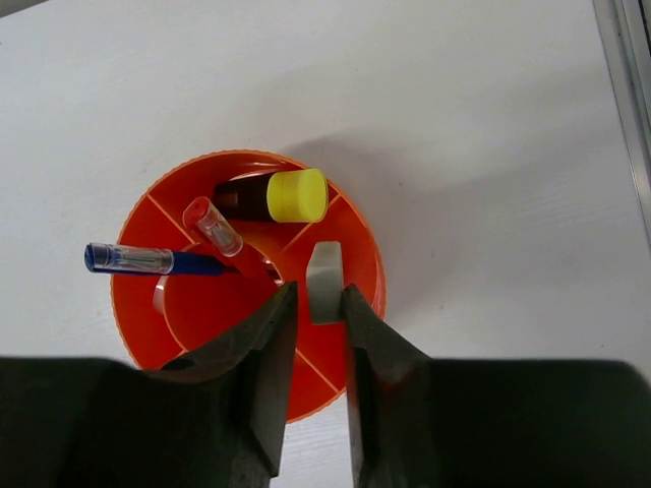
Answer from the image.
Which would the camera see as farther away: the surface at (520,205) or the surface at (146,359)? The surface at (520,205) is the more distant one.
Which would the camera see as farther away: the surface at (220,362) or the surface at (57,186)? The surface at (57,186) is the more distant one.
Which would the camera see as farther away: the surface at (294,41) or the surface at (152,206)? The surface at (294,41) is the more distant one.
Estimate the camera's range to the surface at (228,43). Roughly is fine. The surface at (228,43) sits about 293 millimetres away.
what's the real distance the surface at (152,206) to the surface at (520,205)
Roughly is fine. My estimate is 240 millimetres.
